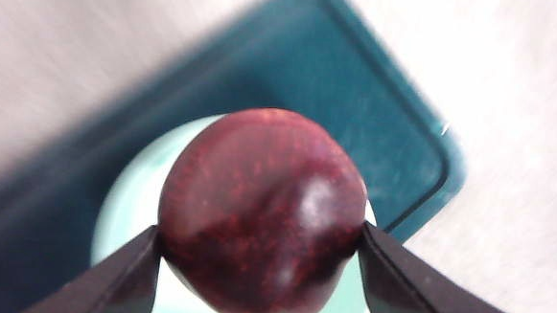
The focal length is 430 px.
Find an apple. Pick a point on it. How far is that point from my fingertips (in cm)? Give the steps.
Where the fingertips would meet: pixel (264, 235), depth ≈ 12.3 cm
Apple: pixel (261, 209), depth ≈ 10.5 cm
Ahead = object depth − fingertip depth = 10.5 − 12.3 = -1.8 cm
Right of the fingertips ≈ -0.1 cm
Down from the fingertips ≈ -1.1 cm
Distance = √(ahead² + right² + down²) = √((-1.8)² + (-0.1)² + (-1.1)²) = 2.1 cm
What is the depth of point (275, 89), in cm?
26.2
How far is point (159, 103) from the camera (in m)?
0.25
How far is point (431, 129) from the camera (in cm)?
26.8
